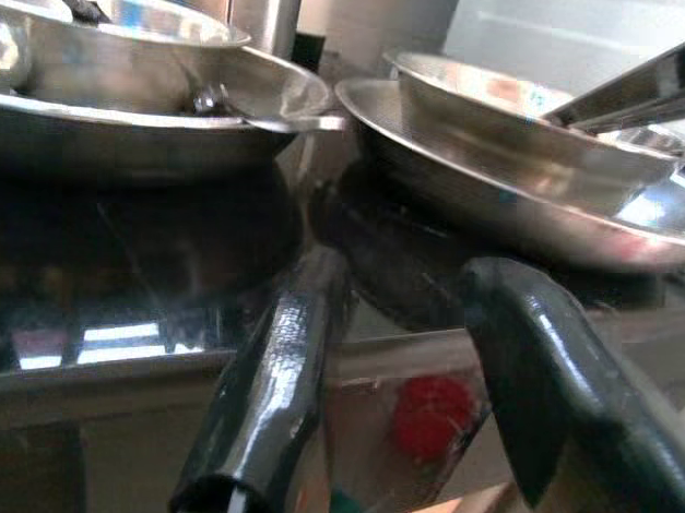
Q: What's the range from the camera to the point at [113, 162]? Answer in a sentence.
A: The depth is 4.8 inches.
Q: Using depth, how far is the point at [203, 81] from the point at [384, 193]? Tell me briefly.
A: ~3.6 inches
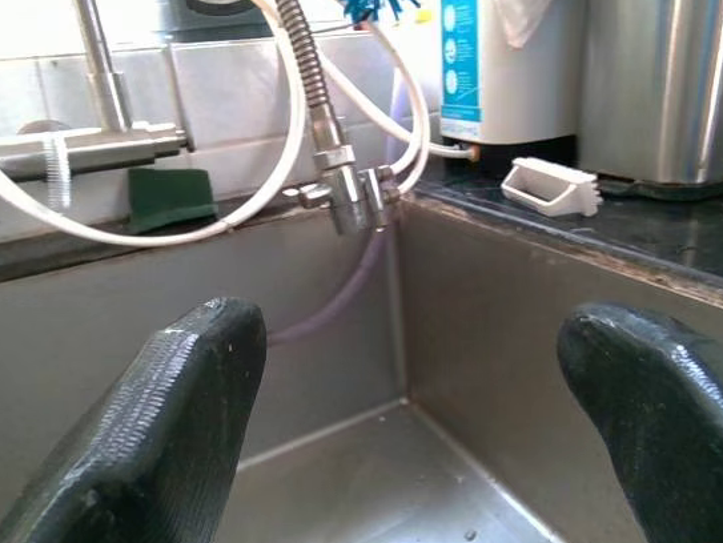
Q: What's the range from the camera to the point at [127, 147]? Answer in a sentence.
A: The depth is 14.5 inches.
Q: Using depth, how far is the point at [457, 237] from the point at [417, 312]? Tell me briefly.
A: ~4.0 inches
